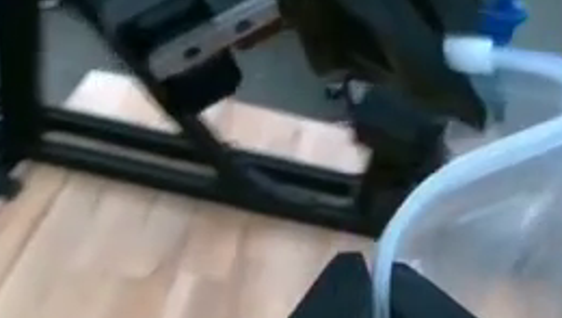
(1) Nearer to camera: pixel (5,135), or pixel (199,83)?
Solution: pixel (199,83)
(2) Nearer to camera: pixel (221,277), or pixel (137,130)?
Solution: pixel (221,277)
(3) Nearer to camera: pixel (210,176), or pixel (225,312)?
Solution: pixel (225,312)
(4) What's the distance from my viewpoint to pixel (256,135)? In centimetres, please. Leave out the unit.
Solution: 80.2
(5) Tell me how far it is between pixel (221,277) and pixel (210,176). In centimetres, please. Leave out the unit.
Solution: 12.1
